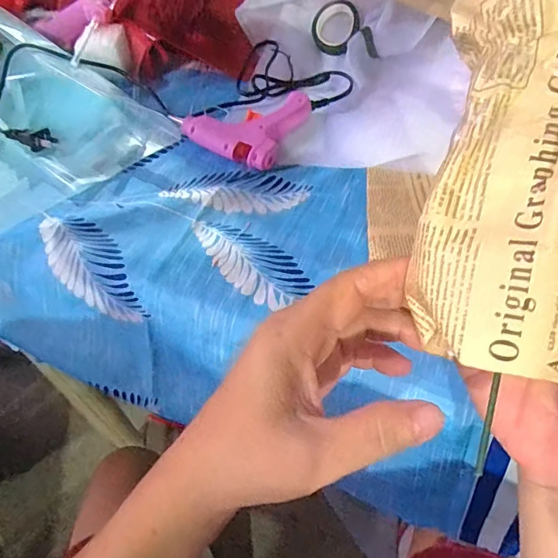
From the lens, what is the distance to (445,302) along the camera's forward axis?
168 mm

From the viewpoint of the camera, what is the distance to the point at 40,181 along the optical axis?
450mm

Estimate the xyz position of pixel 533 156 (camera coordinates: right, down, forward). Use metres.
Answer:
(0.089, -0.043, 0.163)

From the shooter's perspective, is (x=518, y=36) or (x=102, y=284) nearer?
(x=518, y=36)

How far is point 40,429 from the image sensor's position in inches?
42.28

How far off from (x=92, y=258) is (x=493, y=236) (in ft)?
1.04

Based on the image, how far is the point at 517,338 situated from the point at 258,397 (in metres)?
0.10

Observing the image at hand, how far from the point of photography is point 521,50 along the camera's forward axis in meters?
0.17

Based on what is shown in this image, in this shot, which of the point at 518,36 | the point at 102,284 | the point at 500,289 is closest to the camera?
the point at 500,289

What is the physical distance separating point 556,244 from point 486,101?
61 mm

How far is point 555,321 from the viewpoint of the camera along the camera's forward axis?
151 mm

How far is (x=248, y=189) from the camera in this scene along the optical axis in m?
0.43

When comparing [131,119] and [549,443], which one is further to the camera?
[131,119]

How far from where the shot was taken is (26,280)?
0.41 metres

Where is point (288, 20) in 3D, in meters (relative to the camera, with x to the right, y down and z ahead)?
(0.011, -0.310, 0.568)

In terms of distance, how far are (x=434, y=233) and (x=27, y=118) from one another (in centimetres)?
47.3

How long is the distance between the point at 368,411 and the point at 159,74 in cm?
50.4

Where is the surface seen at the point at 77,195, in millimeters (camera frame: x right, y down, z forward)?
(-181, -75, 430)

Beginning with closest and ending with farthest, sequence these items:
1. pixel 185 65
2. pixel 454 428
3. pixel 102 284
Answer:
pixel 454 428 → pixel 102 284 → pixel 185 65

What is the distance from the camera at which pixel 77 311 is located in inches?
16.06

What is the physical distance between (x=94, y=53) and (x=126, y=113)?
0.09 metres

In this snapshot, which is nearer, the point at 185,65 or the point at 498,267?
the point at 498,267

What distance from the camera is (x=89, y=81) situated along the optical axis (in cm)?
50.4
